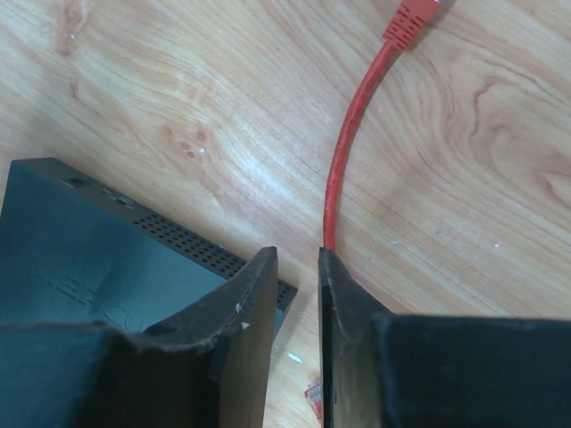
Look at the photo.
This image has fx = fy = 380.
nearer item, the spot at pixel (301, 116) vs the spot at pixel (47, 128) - The spot at pixel (301, 116)
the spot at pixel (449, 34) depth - 15.2 centimetres
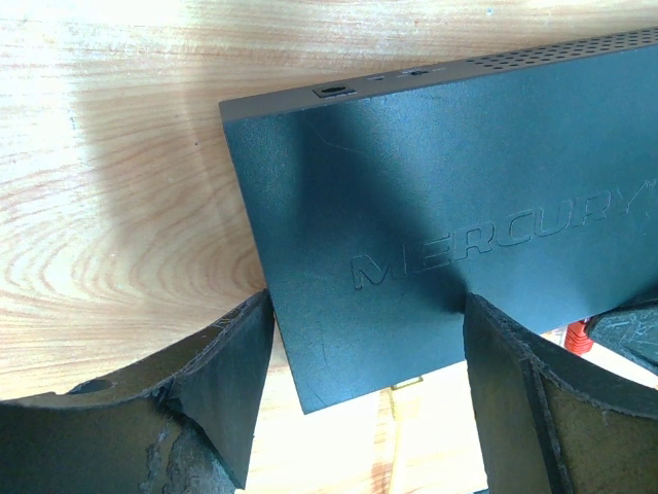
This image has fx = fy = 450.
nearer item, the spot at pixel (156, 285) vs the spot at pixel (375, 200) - The spot at pixel (375, 200)
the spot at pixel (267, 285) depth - 12.2 centimetres
